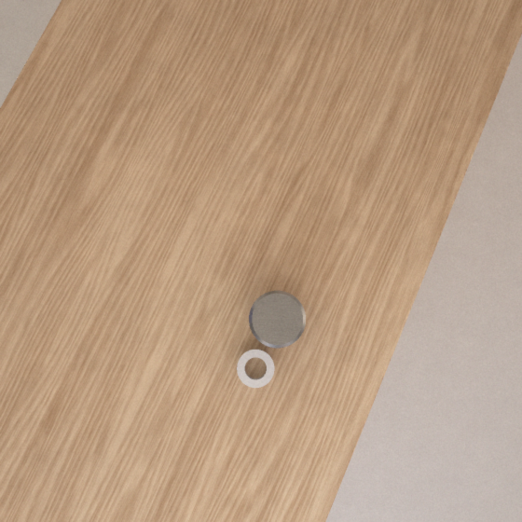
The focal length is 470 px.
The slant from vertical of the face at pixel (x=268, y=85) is 90°.
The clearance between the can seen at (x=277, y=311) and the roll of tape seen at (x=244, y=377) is 11 mm.
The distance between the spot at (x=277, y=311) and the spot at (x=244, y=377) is 136 mm.
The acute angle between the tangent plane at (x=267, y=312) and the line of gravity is 90°.
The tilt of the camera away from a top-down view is 8°.
